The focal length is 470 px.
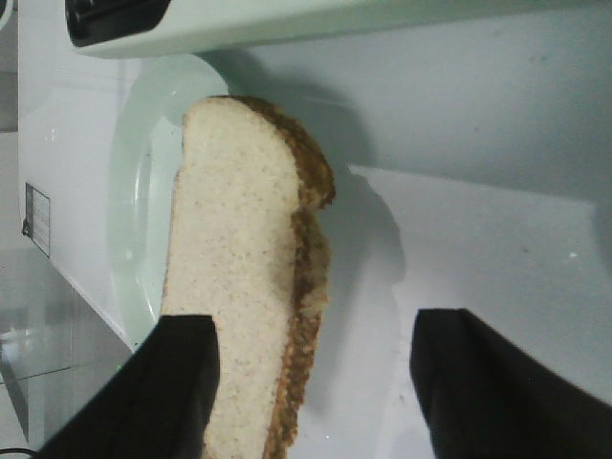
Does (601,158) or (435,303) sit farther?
(435,303)

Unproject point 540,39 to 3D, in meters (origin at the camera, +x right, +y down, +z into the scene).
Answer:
(0.064, -0.048, 0.128)

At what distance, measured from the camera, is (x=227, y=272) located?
0.184 meters

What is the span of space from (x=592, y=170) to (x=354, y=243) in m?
0.083

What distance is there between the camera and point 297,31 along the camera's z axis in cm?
13.6

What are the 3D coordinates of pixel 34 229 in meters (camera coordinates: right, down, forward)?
(-0.327, 0.014, 0.577)

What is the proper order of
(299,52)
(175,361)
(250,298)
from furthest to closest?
1. (299,52)
2. (250,298)
3. (175,361)

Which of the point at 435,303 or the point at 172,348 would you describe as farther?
the point at 435,303

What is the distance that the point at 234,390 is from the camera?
0.175 metres

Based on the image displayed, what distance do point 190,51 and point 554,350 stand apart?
0.168 meters

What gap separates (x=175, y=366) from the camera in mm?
101

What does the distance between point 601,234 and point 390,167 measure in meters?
0.068

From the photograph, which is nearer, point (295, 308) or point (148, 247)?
point (295, 308)

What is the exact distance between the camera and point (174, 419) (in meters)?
0.087

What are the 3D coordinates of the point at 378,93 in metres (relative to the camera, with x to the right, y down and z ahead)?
(0.027, -0.045, 0.168)

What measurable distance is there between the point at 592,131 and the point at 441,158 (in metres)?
0.043

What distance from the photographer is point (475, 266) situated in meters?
0.143

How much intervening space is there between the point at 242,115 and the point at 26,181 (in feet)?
1.793

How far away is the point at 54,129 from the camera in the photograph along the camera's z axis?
1.623 ft

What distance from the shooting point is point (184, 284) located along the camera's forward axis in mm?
217

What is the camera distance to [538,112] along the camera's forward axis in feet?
0.421

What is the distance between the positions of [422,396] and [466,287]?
49 mm

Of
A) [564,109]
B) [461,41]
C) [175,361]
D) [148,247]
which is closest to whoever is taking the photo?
[175,361]
